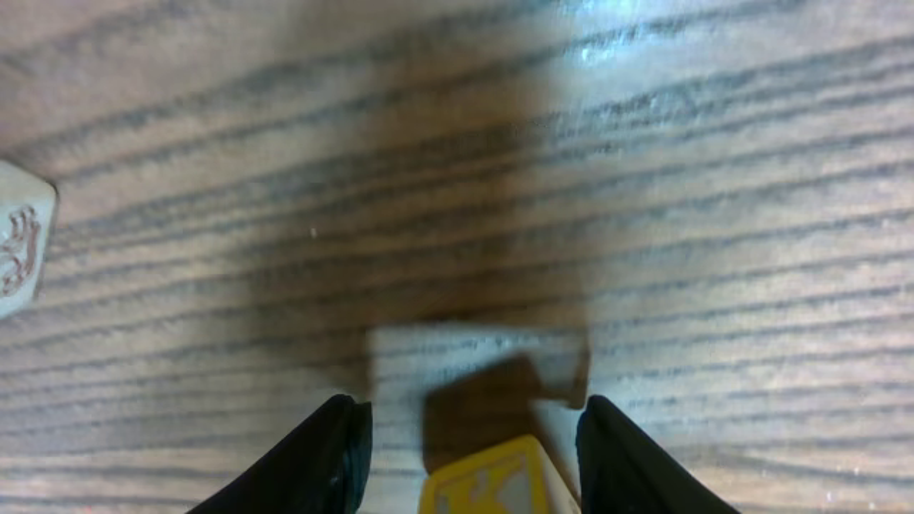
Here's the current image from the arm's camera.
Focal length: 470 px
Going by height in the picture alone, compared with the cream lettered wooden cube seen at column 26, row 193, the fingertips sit lower.
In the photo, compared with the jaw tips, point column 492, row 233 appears higher.
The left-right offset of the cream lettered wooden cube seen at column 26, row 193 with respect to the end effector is 0.080 metres left.
